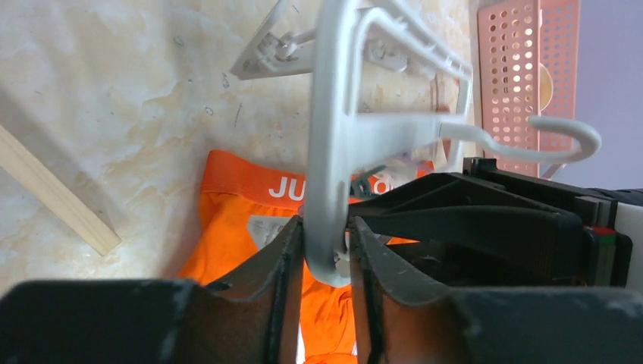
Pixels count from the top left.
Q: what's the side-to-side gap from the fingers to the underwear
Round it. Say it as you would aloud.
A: two inches to the left
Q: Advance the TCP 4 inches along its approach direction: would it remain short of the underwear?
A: no
